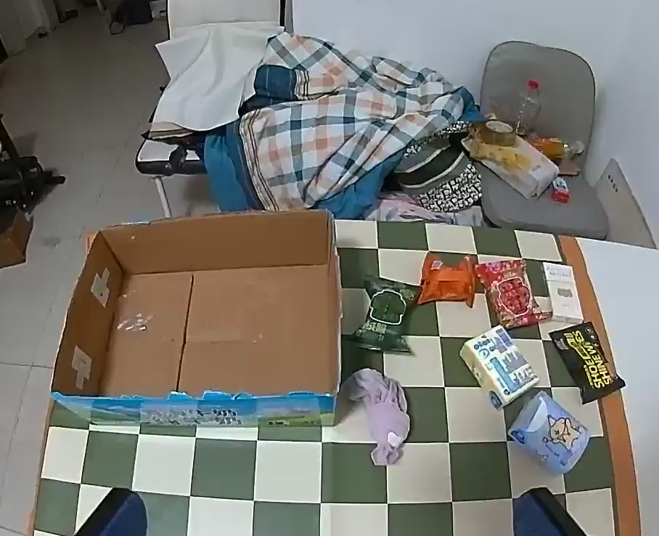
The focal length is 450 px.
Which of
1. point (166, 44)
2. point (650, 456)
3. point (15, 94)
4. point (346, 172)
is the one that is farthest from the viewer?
point (15, 94)

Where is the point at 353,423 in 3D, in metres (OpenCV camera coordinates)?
(0.030, 0.190, 0.521)

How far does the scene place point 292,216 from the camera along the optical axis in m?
0.58

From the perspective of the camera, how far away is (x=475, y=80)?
1.28m

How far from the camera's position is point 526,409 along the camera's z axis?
1.631 ft

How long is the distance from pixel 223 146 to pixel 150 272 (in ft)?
2.25

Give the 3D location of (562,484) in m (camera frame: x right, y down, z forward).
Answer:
(0.304, 0.263, 0.467)

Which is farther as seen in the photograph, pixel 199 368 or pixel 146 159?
pixel 146 159

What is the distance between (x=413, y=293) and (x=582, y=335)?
0.27 meters

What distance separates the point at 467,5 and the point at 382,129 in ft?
1.59

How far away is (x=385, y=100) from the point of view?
119.0cm

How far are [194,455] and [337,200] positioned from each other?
0.85 meters

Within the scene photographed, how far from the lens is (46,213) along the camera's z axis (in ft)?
5.88

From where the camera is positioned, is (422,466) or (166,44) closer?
(422,466)

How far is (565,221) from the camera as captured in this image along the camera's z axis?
115.2 cm

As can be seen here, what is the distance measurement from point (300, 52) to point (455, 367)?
1.02m

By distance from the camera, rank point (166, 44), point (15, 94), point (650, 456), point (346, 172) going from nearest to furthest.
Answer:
point (650, 456), point (346, 172), point (166, 44), point (15, 94)

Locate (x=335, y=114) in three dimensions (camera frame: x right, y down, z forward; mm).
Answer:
(16, -418, 1156)

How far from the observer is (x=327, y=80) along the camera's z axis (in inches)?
47.34

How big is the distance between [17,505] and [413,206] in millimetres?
1567

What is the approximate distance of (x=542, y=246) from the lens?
700mm

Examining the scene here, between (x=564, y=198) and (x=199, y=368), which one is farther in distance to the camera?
(x=564, y=198)

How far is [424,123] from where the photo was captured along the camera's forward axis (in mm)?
1140
